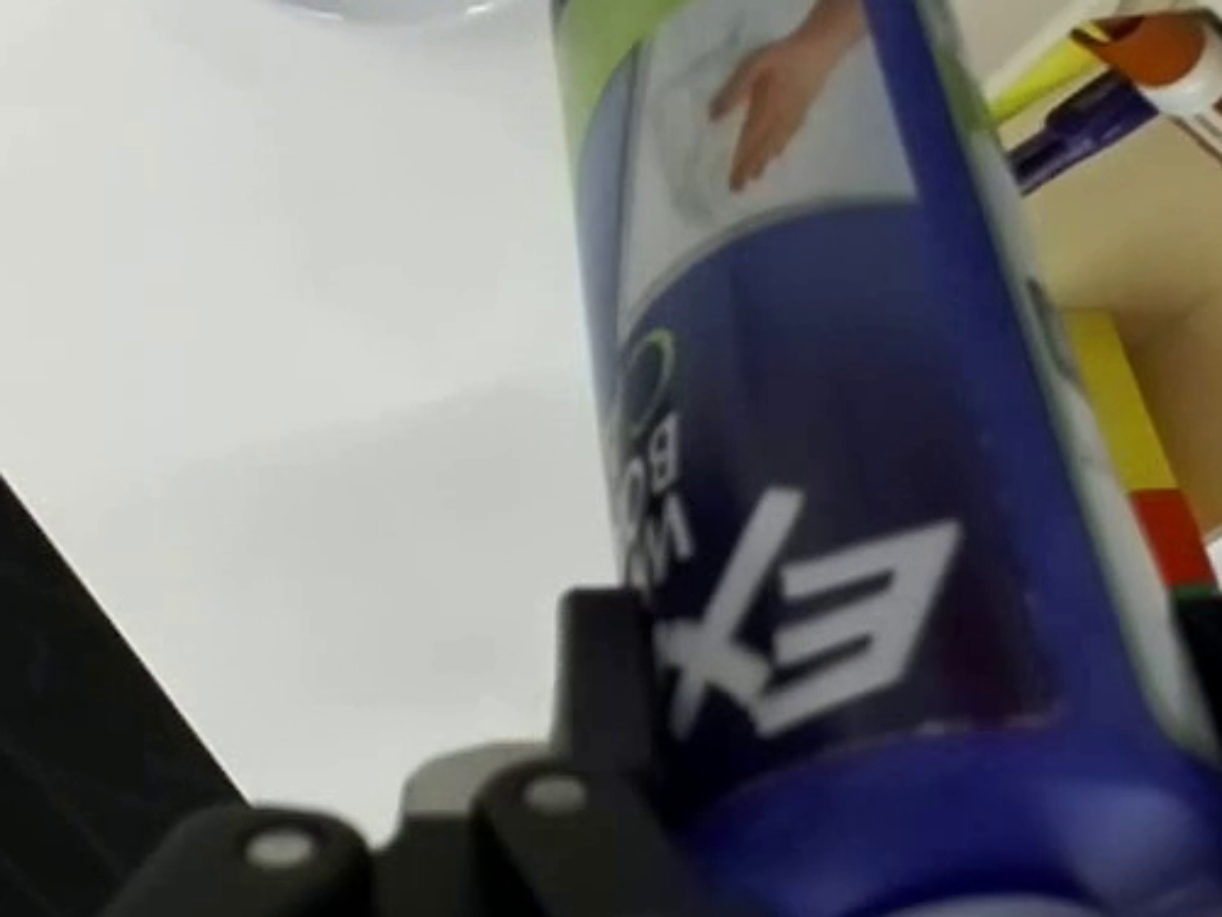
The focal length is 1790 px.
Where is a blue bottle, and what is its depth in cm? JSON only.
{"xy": [935, 740], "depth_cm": 13.3}
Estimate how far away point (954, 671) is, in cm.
13.6
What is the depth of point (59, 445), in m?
0.437
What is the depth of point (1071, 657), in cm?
13.7
